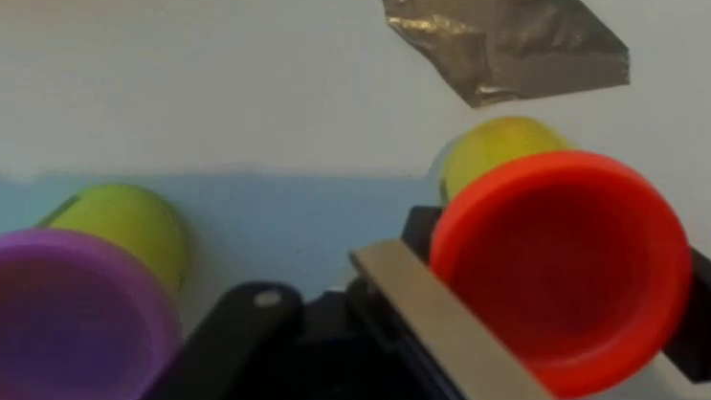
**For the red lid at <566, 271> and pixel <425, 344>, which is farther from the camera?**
the red lid at <566, 271>

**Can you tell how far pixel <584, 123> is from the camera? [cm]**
around 18.9 centimetres

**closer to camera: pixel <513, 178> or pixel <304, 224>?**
pixel <513, 178>

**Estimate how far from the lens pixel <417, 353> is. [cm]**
around 9.8 centimetres

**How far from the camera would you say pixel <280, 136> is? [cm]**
around 18.7 centimetres

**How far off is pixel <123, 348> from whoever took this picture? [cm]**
around 15.4 centimetres

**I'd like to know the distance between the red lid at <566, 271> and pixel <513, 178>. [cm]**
around 2.4 centimetres

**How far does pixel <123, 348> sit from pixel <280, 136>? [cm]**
around 6.5 centimetres

